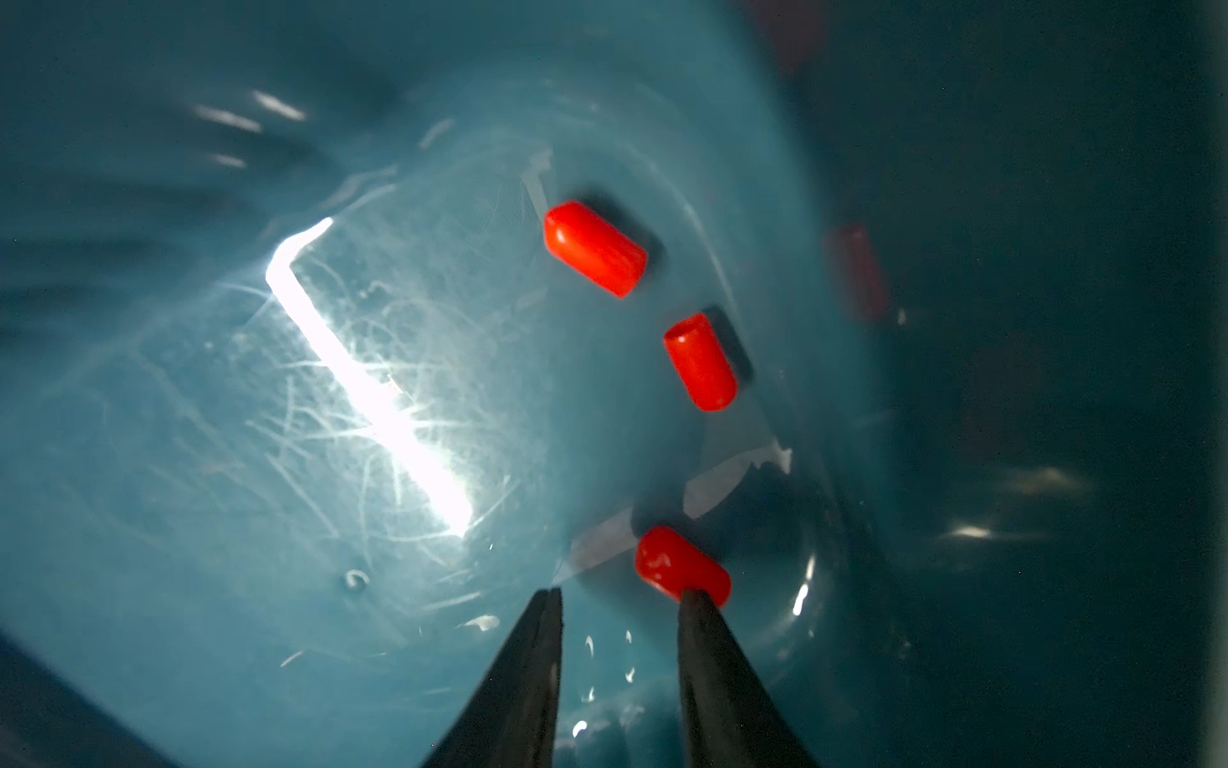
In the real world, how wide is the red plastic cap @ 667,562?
about 1.2 cm

